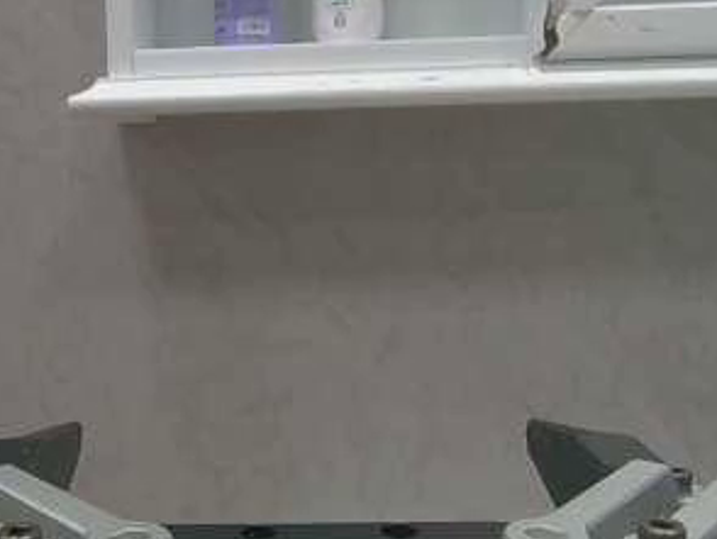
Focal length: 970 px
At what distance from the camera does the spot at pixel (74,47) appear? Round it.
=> 27 inches.
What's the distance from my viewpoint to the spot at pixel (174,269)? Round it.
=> 28 inches.
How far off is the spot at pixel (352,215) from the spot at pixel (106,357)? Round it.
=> 8 inches.
